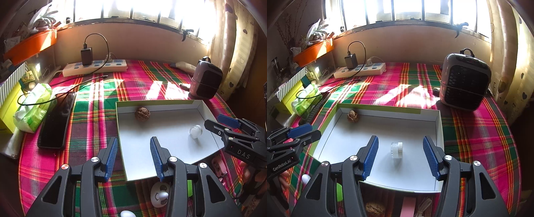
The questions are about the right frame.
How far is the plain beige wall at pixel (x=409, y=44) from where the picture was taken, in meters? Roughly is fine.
0.42 meters

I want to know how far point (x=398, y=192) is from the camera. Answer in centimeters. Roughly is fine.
13 centimeters

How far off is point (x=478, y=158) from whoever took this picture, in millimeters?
144 millimeters

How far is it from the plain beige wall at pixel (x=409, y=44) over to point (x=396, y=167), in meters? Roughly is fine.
0.49 meters

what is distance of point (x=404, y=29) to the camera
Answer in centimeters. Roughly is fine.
37 centimeters

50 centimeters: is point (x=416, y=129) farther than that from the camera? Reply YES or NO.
NO

